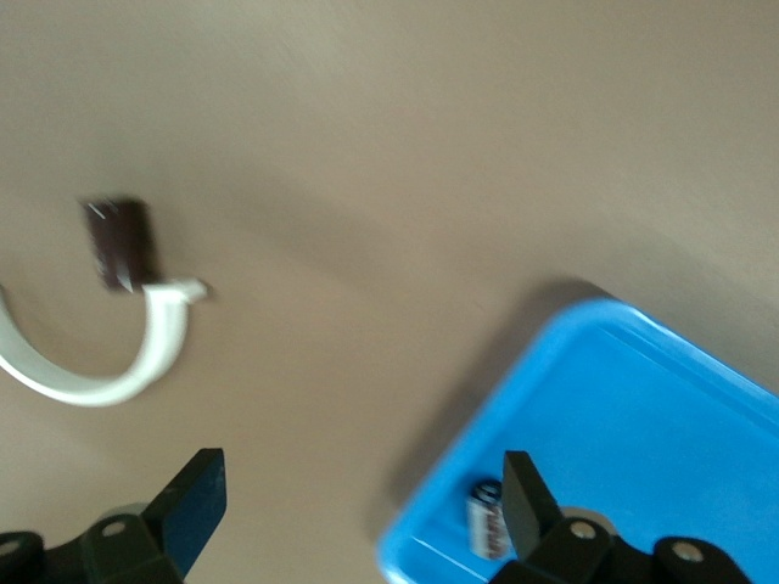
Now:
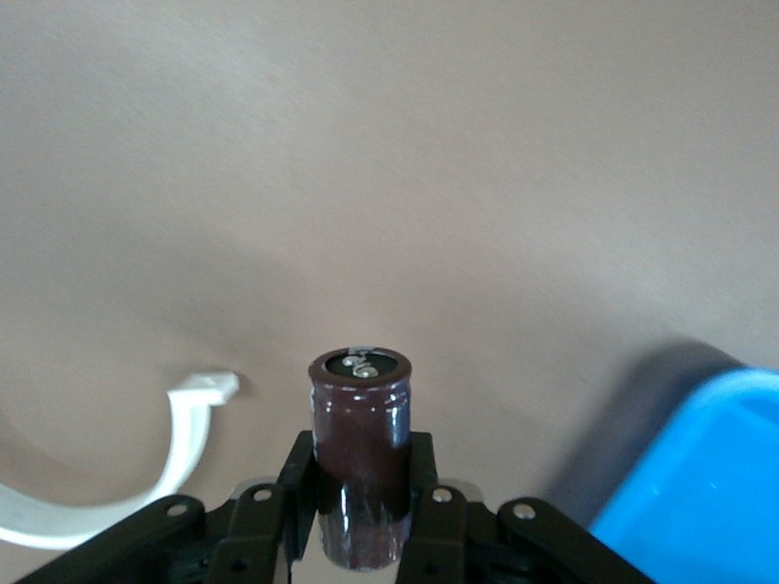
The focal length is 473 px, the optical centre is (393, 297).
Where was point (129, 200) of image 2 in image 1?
[124, 141]
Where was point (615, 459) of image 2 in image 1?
[507, 376]
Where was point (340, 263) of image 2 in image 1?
[281, 197]
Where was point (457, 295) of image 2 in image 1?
[373, 227]
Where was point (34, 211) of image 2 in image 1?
[58, 147]
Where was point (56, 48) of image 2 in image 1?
[69, 19]
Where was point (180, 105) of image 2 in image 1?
[159, 65]
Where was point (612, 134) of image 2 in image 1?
[503, 93]
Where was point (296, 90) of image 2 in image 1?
[245, 54]
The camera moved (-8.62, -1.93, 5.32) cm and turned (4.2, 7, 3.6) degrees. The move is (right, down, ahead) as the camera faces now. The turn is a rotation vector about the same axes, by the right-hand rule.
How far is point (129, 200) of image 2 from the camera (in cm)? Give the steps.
Match in image 1: (124, 141)
Lens distortion: small
With the camera's turn undone = (124, 141) rotated by (-4.2, -7, -3.6) degrees = (39, 187)
Disparity in x = 39 − 129 = -90 px
Pixels from centre = 39 − 393 = -354 px
Depth = (focal length × move right − pixels from centre × move ahead) ÷ disparity = (473 × (-8.62) − (-354) × 5.32) ÷ (-90) = (-4077.26 − (-1883.28)) ÷ (-90) = -2193.98 ÷ (-90) = 24.4 cm
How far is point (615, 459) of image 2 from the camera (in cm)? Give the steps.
Match in image 1: (507, 376)
Lens distortion: small
With the camera's turn undone = (507, 376) rotated by (-4.2, -7, -3.6) degrees = (454, 404)
Disparity in x = 454 − 615 = -161 px
Pixels from centre = 454 − 393 = 61 px
Depth = (focal length × move right − pixels from centre × move ahead) ÷ disparity = (473 × (-8.62) − 61 × 5.32) ÷ (-161) = (-4077.26 − 324.52) ÷ (-161) = -4401.78 ÷ (-161) = 27.3 cm
